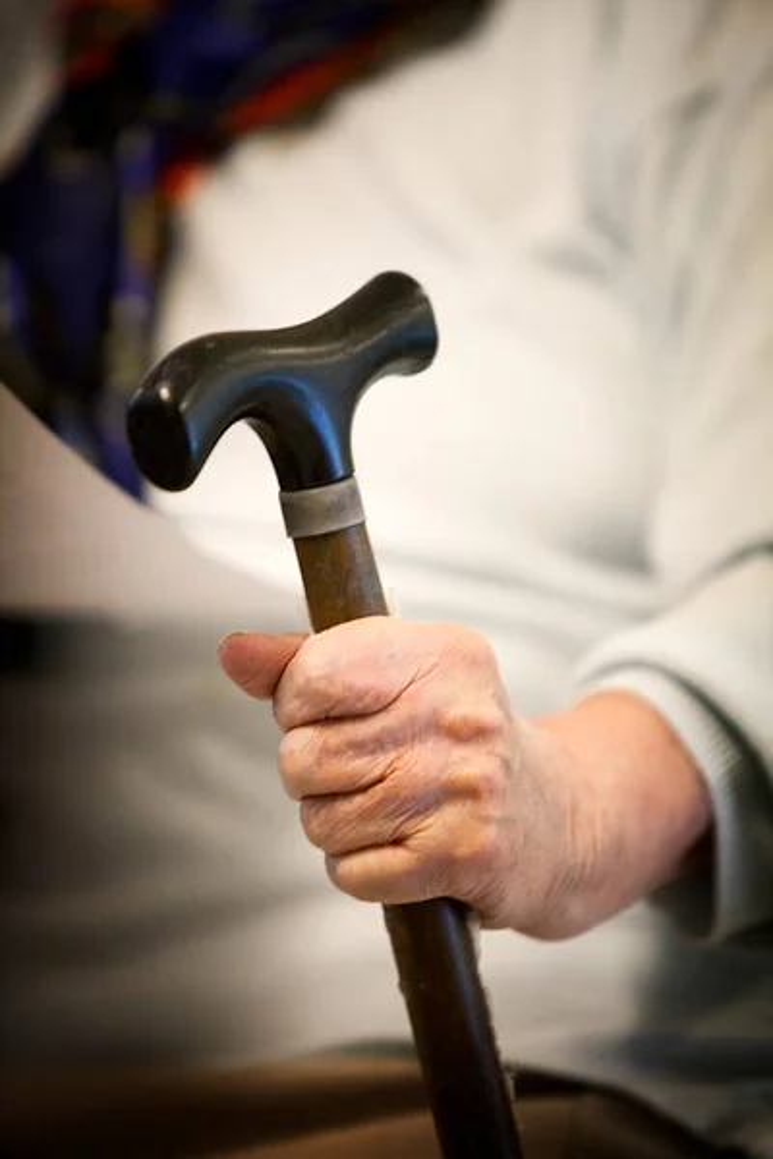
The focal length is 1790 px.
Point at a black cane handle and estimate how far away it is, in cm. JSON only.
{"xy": [283, 389], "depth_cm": 57.1}
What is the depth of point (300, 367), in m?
0.57
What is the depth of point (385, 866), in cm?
60.9
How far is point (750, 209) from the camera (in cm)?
82.9
